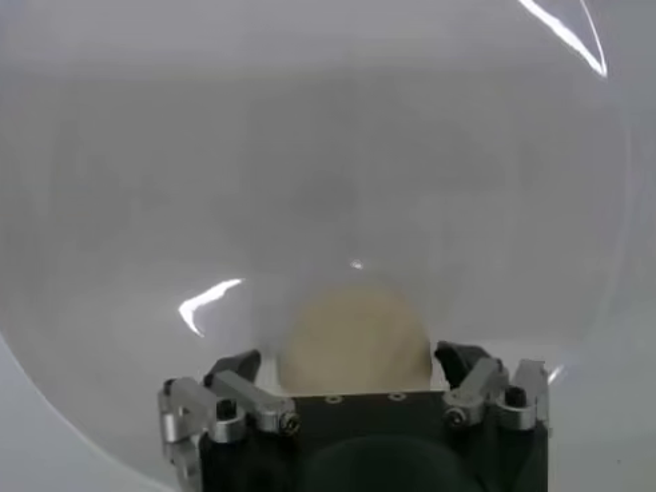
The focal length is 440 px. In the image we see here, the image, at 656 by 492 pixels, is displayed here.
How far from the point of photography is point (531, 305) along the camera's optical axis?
0.776 feet

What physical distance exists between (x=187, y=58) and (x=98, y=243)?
0.096m

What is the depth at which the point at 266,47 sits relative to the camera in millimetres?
211

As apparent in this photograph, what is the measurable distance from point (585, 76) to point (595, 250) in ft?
0.303

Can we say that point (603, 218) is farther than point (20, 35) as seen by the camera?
Yes

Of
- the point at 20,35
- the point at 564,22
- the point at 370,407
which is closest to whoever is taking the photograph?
the point at 370,407

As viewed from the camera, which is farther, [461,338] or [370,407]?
[461,338]

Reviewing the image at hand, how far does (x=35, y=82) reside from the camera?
191 millimetres

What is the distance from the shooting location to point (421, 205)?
22.9 cm

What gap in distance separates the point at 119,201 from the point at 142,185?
0.042ft

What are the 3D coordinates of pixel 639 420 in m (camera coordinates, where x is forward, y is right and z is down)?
(0.263, 0.189, 0.106)

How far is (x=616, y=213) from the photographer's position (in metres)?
0.242

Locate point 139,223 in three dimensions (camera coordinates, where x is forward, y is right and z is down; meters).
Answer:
(0.206, -0.089, -0.010)

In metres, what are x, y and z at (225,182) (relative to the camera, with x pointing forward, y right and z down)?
(0.213, -0.050, -0.031)

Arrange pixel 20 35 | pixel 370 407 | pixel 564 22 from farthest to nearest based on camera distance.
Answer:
pixel 564 22 → pixel 20 35 → pixel 370 407

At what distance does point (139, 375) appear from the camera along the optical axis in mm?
211

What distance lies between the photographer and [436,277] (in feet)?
0.759

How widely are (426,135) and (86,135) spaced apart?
0.535ft

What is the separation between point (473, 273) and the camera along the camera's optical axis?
23.4 centimetres

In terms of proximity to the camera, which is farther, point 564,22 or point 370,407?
point 564,22

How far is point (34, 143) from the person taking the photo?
19.3cm

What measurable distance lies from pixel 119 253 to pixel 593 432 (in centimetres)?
28.2

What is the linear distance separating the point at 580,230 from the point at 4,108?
288mm
